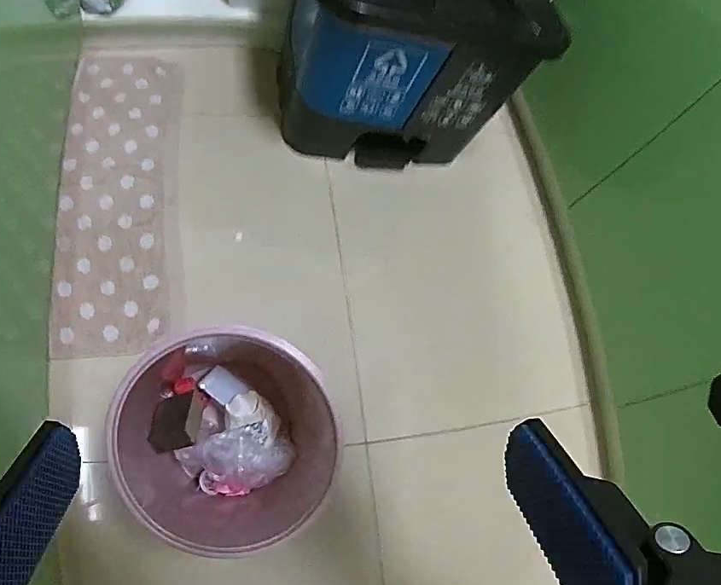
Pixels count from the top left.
[request] Which is more close to camera, the polka-dot mat seen at (116, 200) or the pink wastebasket seen at (228, 453)? Reply in plain English.
[reply] I'd say the pink wastebasket.
[request] What distance separates the surface at (316, 464) from the camera? Reply in plain English.
[reply] 50.6 cm.
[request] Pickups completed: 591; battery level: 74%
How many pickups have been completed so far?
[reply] 591 pickups
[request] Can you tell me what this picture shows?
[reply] A two-jawed gripper is held above a tiled floor with an open round bin holding some rubbish, a spotted mat, and a dark bin with a blue panel near a wall.
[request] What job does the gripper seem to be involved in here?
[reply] Probably handling trash
[request] What's the camera depth reading for the surface at (290, 433)? Reply in plain English.
[reply] I'd say 60.1 cm.
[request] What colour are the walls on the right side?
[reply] Green
